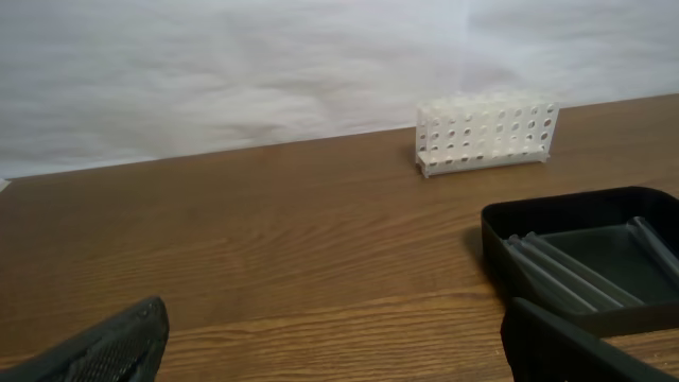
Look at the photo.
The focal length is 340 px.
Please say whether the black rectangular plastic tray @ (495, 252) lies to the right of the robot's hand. Yes
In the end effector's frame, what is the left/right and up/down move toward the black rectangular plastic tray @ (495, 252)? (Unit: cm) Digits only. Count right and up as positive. (14.1, -11.0)
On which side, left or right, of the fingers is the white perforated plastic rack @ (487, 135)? right
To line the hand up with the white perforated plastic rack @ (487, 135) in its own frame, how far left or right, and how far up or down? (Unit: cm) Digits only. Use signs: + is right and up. (19.5, -6.0)
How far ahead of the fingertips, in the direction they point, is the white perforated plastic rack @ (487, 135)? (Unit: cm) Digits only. 37.6
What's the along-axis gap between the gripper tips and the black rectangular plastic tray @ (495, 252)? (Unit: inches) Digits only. 7.3
